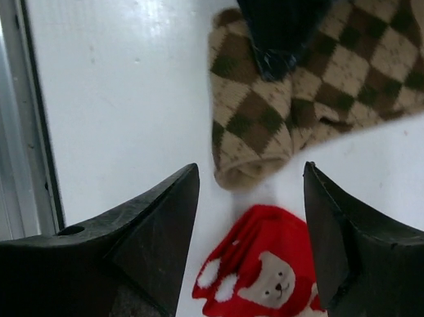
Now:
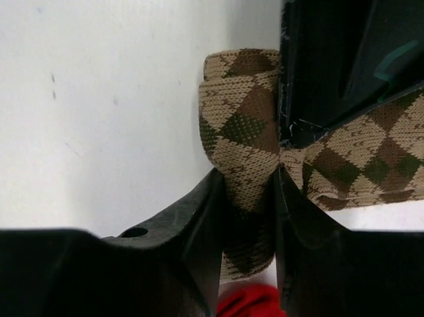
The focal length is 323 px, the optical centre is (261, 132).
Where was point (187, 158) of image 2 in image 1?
[195, 98]
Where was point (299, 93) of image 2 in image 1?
moved
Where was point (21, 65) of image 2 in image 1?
[69, 41]
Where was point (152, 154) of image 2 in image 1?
[168, 98]
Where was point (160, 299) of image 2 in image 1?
on the gripper
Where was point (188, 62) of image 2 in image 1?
[187, 22]
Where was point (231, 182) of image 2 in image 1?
moved
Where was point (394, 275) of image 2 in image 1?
on the gripper
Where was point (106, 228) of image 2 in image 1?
[138, 167]
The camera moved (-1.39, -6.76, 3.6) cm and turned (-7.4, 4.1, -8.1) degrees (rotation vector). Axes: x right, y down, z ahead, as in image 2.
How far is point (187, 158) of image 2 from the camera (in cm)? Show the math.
In image 1: (195, 98)
Lens distortion: small
Corrected for the turn = (195, 98) rotated by (7.4, -4.1, 8.1) degrees = (177, 43)
Parallax in y = 43 - 158 = -115 px
Pixels from centre = 43 - 132 = -89 px
Depth = (focal length * move down - pixels from centre * move ahead) / parallax = (323 * (-6.76) - (-89) * 3.6) / (-115) = (-2183.48 - (-320.4)) / (-115) = -1863.08 / (-115) = 16.2 cm
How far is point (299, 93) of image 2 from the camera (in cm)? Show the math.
In image 1: it moved, so can't triangulate
Depth ~ 11.1 cm
